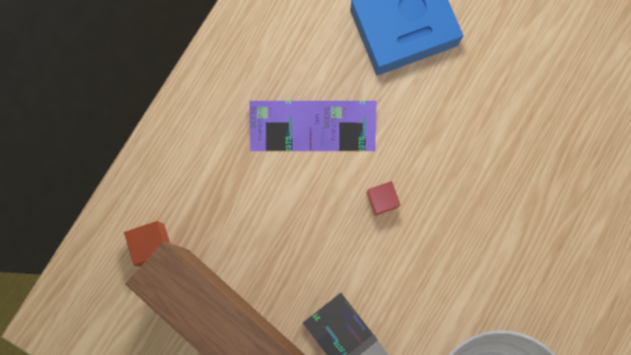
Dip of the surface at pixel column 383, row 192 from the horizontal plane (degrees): 0°
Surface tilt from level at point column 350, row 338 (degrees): 0°
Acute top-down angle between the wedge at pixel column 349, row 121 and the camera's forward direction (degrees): 90°
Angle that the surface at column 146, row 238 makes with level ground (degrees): 0°
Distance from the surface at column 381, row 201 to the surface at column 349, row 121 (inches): 4.4 inches
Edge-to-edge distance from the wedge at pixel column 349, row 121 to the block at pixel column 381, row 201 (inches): 1.8 inches
